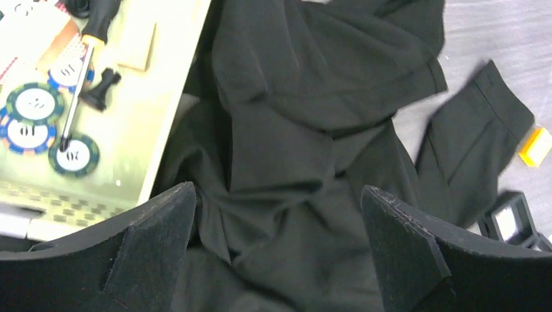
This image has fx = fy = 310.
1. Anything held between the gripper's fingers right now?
No, the fingers are open with nothing held between them.
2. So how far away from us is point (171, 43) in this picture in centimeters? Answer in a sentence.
Relative to the camera, point (171, 43) sits at a depth of 28.8 cm.
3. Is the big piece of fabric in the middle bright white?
No, the fabric in the middle is dark, close to black.
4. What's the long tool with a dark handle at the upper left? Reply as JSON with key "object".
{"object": "screwdriver"}
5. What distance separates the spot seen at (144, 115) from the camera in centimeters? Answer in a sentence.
The range from the camera to the spot seen at (144, 115) is 28.5 cm.
